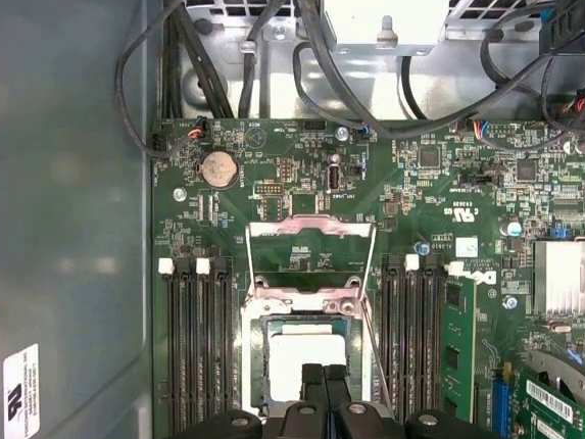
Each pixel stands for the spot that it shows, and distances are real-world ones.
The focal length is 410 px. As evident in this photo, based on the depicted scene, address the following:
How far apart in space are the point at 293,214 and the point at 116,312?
107 mm

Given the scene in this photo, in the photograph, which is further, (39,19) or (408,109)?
(408,109)

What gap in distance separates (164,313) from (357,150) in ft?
0.484

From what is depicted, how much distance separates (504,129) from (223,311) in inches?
7.77

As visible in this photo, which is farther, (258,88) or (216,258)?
(258,88)

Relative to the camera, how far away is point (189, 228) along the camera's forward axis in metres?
0.237

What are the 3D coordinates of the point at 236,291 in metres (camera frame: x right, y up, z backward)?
(-0.033, -0.042, -0.237)

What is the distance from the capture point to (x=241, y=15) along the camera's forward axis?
242 millimetres

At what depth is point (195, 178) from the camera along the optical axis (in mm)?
238

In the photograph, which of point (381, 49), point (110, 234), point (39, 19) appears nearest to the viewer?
point (39, 19)

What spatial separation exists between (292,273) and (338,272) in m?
0.027

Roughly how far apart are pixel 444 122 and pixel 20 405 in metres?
0.229

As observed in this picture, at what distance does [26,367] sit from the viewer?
13.0 cm

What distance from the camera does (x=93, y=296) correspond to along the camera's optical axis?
0.175 metres

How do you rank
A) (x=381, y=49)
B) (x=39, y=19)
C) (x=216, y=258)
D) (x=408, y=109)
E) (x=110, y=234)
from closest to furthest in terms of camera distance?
(x=39, y=19), (x=381, y=49), (x=110, y=234), (x=216, y=258), (x=408, y=109)

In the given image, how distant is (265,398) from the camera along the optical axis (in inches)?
9.20

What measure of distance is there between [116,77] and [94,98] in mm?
27

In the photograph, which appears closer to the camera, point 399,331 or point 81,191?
point 81,191

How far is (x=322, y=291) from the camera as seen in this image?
22.7cm

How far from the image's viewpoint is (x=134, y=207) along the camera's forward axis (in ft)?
0.719

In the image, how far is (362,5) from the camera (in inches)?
6.10

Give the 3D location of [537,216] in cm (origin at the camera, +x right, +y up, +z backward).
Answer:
(14.6, 0.1, -23.6)

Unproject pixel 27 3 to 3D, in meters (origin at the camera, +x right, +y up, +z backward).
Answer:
(-0.083, 0.068, -0.128)
